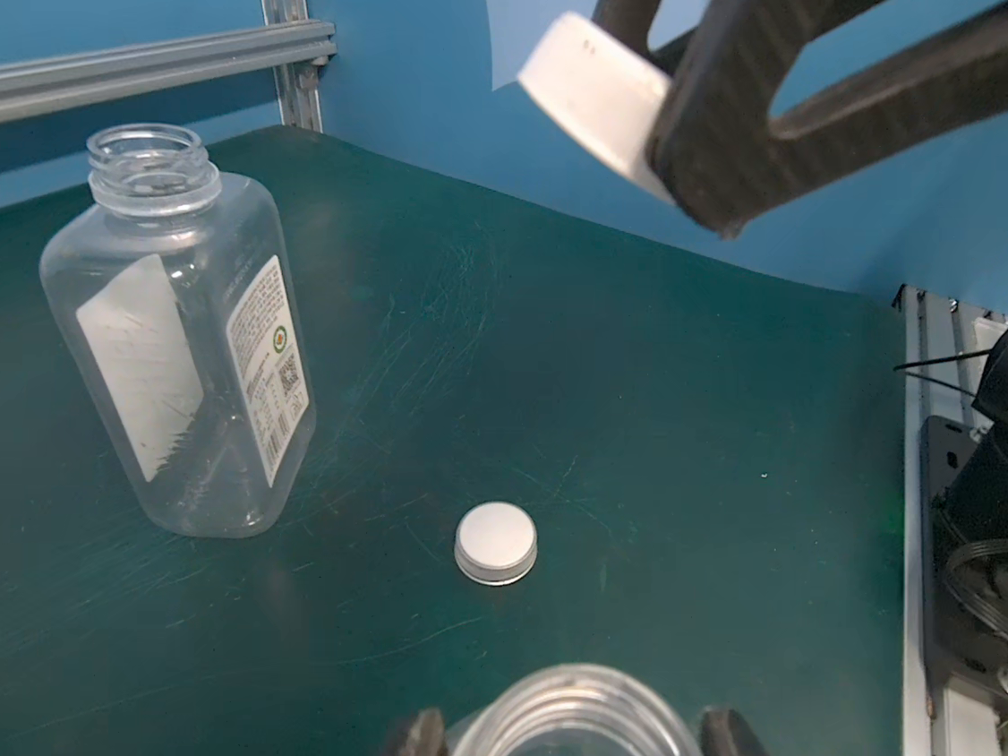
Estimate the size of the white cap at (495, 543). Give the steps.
Real size ~ 3.7 cm
Endpoints: (456, 543), (535, 543)
Size in pixels = 535 - 456 = 79 px
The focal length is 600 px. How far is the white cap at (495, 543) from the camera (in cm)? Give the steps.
Depth = focal length * real size / size in pixels = 600 * 3.7 / 79 = 28.1 cm
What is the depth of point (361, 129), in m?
0.695
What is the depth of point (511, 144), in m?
0.630
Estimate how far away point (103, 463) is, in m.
0.297
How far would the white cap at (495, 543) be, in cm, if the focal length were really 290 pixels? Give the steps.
Depth = focal length * real size / size in pixels = 290 * 3.7 / 79 = 13.6 cm
